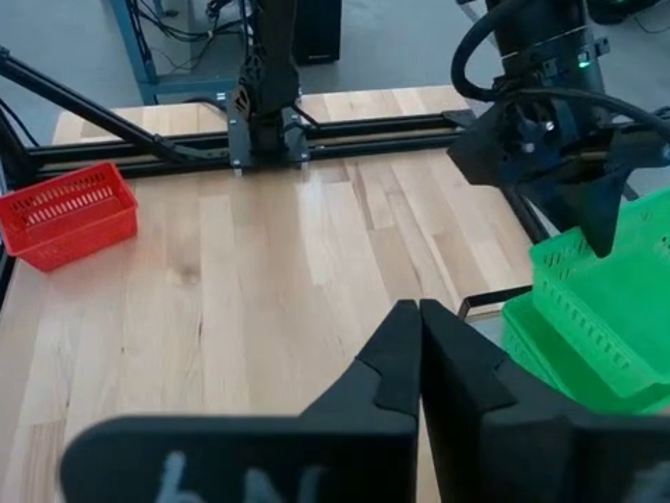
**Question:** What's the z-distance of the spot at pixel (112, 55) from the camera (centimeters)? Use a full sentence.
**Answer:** Along the camera's viewing axis, the spot at pixel (112, 55) is 254.8 cm out.

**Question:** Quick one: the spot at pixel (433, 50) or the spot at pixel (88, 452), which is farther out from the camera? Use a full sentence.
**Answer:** Between the spot at pixel (88, 452) and the spot at pixel (433, 50), the greater distance from the camera belongs to the spot at pixel (433, 50).

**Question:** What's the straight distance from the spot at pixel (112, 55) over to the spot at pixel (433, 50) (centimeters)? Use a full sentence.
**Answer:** A straight line from the spot at pixel (112, 55) to the spot at pixel (433, 50) would be 188.3 cm long.

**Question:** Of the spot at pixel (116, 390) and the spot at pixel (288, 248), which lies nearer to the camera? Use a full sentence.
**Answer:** Of the spot at pixel (116, 390) and the spot at pixel (288, 248), the shallower in depth is the spot at pixel (116, 390).

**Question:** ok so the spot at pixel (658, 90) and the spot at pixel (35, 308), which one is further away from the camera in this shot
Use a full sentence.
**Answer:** Of the spot at pixel (658, 90) and the spot at pixel (35, 308), the camera is farther from the spot at pixel (658, 90).

